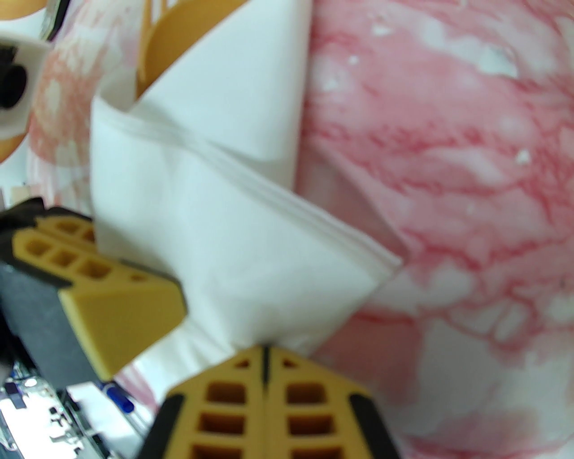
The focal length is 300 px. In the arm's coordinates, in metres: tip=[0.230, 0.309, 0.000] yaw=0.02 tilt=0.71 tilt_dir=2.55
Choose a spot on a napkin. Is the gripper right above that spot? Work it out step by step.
Napkin: at (215, 224)
Going straight down, the gripper lands at: (280, 362)
Gap right in the picture ≈ -0.009 m
Gap up in the picture ≈ 0.048 m
Picture right, in the arm's axes = (cos(yaw), sin(yaw)) = (cos(0.02), sin(0.02)) = (1.000, 0.020)
Picture up, in the arm's axes = (-sin(yaw), cos(yaw)) = (-0.020, 1.000)
Move = gap right × picture right + gap up × picture up = -0.009 × (1.000, 0.020) + 0.048 × (-0.020, 1.000) = (-0.010, 0.048) m
Target = tip + move = (0.230, 0.309) + (-0.010, 0.048) = (0.220, 0.357) m
Distance to move = √((-0.010)² + 0.048²) = 0.049 m
Lined up (within 0.02 m)? 0.049 ≥ 0.02, so no
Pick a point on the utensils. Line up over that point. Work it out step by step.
Utensils: at (157, 54)
Going straight down, the gripper lands at: (280, 362)
Gap right in the picture ≈ -0.030 m
Gap up in the picture ≈ 0.102 m
Picture right, in the arm's axes = (cos(yaw), sin(yaw)) = (cos(0.02), sin(0.02)) = (1.000, 0.020)
Picture up, in the arm's axes = (-sin(yaw), cos(yaw)) = (-0.020, 1.000)
Move = gap right × picture right + gap up × picture up = -0.030 × (1.000, 0.020) + 0.102 × (-0.020, 1.000) = (-0.032, 0.101) m
Target = tip + move = (0.230, 0.309) + (-0.032, 0.101) = (0.198, 0.410) m
Distance to move = √((-0.032)² + 0.101²) = 0.106 m
Already lined up (within 0.02 m)? 0.106 ≥ 0.02, so no
